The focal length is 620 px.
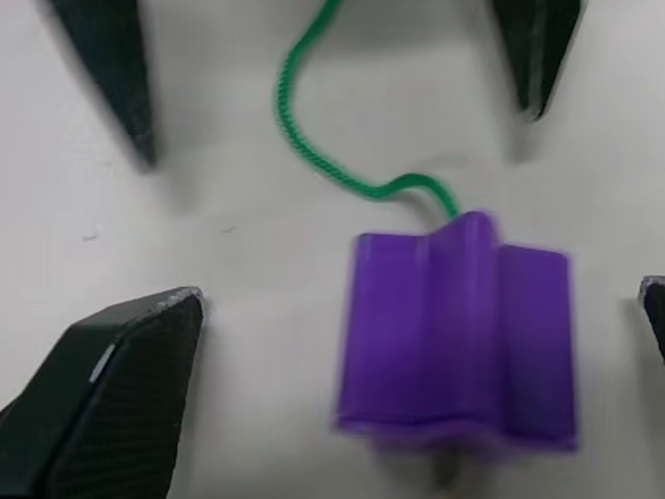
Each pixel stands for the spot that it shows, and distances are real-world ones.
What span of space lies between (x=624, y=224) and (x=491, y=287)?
4.2 cm

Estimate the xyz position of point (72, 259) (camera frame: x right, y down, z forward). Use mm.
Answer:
(-45, 2, 110)

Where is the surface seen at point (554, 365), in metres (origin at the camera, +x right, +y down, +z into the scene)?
(0.030, 0.016, 0.082)

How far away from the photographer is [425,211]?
11.3 centimetres

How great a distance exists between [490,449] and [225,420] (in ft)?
0.133

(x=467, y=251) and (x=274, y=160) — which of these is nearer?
(x=467, y=251)

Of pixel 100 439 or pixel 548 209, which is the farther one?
pixel 548 209

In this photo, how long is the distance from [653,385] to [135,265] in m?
0.089

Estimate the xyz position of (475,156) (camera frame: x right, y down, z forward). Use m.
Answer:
(0.027, -0.018, 0.117)

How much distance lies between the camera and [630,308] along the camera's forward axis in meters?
0.103

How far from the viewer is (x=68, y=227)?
4.42 inches

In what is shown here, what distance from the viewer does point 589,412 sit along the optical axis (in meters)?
0.096

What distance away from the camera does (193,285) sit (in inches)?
4.22

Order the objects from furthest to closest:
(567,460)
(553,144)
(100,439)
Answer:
(553,144), (567,460), (100,439)

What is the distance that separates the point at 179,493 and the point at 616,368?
0.235 ft

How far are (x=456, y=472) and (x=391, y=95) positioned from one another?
0.072 m

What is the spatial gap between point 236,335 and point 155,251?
21mm

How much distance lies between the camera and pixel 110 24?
91 millimetres

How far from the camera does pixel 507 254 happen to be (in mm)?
89

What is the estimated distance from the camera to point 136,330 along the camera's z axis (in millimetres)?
77

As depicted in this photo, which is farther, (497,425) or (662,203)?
(662,203)

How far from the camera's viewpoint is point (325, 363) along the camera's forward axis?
101mm

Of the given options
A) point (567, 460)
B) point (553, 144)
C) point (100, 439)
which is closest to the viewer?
point (100, 439)
